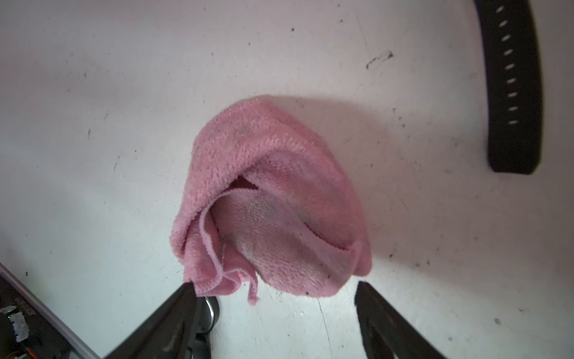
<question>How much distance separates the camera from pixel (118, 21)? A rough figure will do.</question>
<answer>8 inches.</answer>
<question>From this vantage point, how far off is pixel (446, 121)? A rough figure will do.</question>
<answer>5 inches.</answer>
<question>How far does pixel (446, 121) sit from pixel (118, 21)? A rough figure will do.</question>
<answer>12 inches.</answer>
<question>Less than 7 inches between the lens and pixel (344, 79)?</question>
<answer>Yes.</answer>
